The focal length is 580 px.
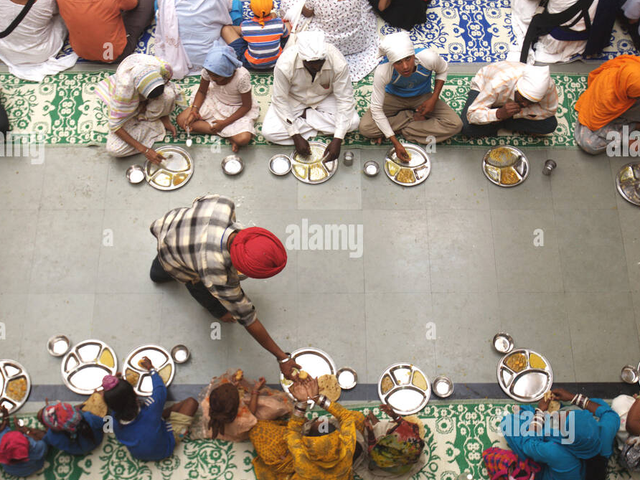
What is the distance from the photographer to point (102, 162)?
5169mm

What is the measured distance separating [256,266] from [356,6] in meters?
2.97

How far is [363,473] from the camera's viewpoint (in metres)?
4.12

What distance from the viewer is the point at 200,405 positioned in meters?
4.31

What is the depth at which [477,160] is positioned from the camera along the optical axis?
5.23 m

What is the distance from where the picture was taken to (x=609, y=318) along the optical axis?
4.70 metres

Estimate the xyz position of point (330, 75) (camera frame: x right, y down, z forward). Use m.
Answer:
(0.09, -1.33, 4.82)

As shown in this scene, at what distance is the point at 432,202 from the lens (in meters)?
5.06

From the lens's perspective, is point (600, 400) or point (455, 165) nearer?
point (600, 400)

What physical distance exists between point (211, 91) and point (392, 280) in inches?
90.2

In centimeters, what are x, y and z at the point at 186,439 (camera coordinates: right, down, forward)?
(-99, 148, 425)

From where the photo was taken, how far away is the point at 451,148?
208 inches

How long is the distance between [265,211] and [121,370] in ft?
5.66

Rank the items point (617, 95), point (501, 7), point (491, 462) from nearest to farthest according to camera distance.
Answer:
point (491, 462), point (617, 95), point (501, 7)

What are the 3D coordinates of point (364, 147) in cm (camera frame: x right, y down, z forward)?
(40, -82, 523)

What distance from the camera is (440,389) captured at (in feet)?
14.5

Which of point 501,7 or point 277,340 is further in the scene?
point 501,7

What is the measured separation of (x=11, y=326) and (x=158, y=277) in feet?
4.01

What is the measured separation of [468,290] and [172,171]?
2.72 meters

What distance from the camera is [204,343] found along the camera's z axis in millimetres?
4555

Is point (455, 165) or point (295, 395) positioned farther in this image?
point (455, 165)

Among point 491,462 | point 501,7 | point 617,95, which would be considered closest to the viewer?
point 491,462

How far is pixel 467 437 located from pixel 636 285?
77.3 inches
